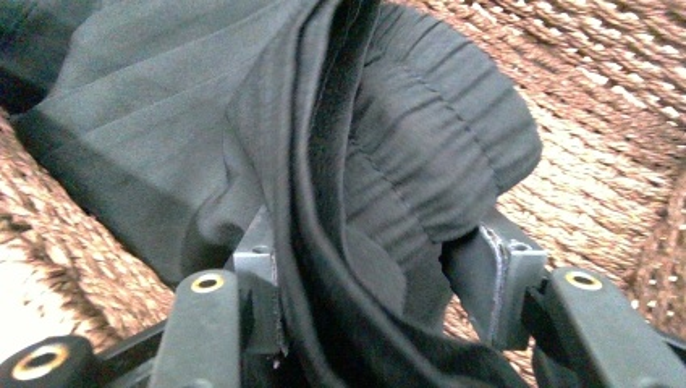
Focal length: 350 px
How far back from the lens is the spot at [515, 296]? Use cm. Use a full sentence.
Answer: The spot at [515, 296] appears at a camera distance of 7.5cm.
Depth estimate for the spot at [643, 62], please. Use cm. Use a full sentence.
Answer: The estimated depth of the spot at [643, 62] from the camera is 20.1cm.
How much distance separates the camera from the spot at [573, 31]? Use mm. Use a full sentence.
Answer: The camera sees the spot at [573, 31] at a depth of 212mm.
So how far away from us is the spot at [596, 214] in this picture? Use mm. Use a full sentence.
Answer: The depth of the spot at [596, 214] is 197mm.
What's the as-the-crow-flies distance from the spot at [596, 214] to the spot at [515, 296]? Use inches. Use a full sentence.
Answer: As the crow flies, the spot at [596, 214] to the spot at [515, 296] is 6.4in.
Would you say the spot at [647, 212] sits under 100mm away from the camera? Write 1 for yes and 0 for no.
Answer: 0
